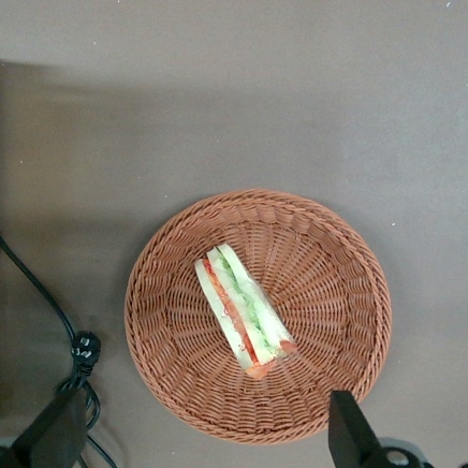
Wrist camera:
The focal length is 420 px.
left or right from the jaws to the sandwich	right
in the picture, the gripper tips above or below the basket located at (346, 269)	below
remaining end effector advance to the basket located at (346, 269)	12.2in
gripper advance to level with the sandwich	9.9in
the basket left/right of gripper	right
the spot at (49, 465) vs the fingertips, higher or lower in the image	lower
